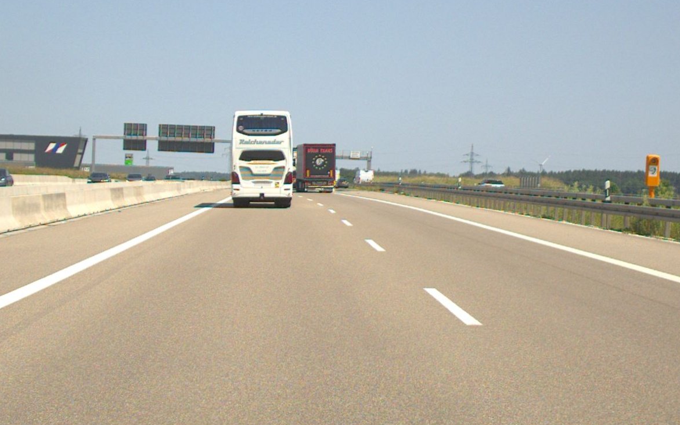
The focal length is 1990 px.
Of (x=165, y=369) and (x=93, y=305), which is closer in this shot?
(x=165, y=369)

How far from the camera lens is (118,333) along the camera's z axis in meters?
18.4

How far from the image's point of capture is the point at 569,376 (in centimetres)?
1487

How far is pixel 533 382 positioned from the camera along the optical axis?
1441 cm

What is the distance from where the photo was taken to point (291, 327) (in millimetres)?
19122

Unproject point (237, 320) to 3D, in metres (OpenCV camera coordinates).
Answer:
(-1.03, 1.08, 20.02)

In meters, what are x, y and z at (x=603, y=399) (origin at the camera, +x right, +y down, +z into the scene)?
(1.78, 1.26, 13.51)

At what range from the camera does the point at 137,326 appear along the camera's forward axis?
19128mm

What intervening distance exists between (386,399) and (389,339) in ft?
15.3

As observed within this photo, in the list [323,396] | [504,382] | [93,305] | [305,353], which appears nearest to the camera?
[323,396]

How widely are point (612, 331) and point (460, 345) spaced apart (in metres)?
2.47

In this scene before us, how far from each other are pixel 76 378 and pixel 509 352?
420cm

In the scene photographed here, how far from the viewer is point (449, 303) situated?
22835 mm

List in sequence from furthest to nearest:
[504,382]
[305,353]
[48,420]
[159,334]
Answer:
[159,334] → [305,353] → [504,382] → [48,420]

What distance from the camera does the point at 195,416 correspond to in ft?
40.4

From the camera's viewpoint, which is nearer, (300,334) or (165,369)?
(165,369)

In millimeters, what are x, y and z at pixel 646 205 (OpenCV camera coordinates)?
(8093, -174, 52666)

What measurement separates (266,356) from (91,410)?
3.74 metres

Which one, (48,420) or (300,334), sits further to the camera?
(300,334)

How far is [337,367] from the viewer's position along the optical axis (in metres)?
15.3

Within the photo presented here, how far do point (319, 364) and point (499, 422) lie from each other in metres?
3.64

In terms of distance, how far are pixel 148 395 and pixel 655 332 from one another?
7.12m

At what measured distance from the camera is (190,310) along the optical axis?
2133cm
